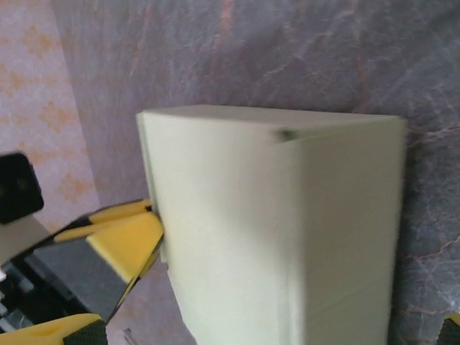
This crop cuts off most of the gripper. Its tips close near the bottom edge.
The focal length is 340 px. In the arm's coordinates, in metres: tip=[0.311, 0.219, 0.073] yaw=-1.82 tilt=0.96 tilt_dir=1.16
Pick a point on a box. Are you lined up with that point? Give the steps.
Box: at (267, 257)
Spot straight below the gripper: (285, 322)
Gap right in the picture ≈ -0.009 m
Gap up in the picture ≈ 0.016 m
Picture right, in the arm's axes = (cos(yaw), sin(yaw)) = (cos(-1.82), sin(-1.82)) = (-0.247, -0.969)
Picture up, in the arm's axes = (-sin(yaw), cos(yaw)) = (0.969, -0.247)
Move = gap right * picture right + gap up * picture up = -0.009 * (-0.247, -0.969) + 0.016 * (0.969, -0.247) = (0.018, 0.005) m
Goal = tip + move = (0.311, 0.219) + (0.018, 0.005) = (0.329, 0.224) m
Length of the move = sqrt(0.018^2 + 0.005^2) = 0.019 m
Lined up (within 0.02 m)? 0.019 < 0.02, so yes
